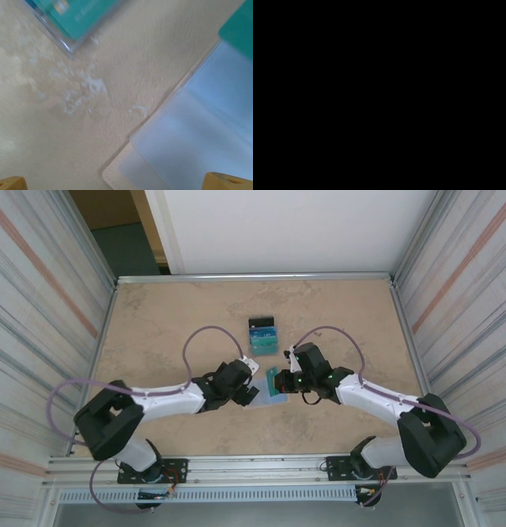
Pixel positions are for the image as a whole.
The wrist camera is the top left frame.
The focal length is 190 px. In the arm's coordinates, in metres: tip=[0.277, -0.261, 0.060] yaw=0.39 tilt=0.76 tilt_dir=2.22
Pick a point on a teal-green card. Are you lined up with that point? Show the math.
Teal-green card: pixel (248, 30)
Spot straight below the gripper: (126, 177)
Offset right in the image ≈ 0.061 m
Offset up in the image ≈ 0.061 m
Image right, in the arm's axes = (cos(yaw), sin(yaw)) = (cos(0.39), sin(0.39)) = (0.925, 0.380)
Image up, in the arm's axes = (-sin(yaw), cos(yaw)) = (-0.380, 0.925)
Move = offset right × image right + offset up × image up = 0.061 × (0.925, 0.380) + 0.061 × (-0.380, 0.925) = (0.033, 0.080) m
Goal = tip + move = (0.277, -0.261) + (0.033, 0.080) = (0.310, -0.181) m
Length of the move = √(0.033² + 0.080²) = 0.087 m
Lined up (within 0.02 m)? 0.087 ≥ 0.02, so no
